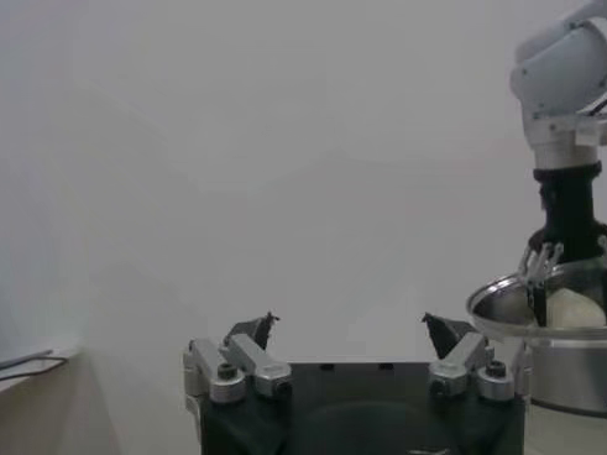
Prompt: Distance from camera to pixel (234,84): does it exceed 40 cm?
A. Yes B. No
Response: A.

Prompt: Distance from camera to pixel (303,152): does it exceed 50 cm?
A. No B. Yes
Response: B.

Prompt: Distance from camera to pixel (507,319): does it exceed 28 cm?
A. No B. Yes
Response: B.

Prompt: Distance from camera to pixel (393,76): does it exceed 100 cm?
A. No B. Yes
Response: A.

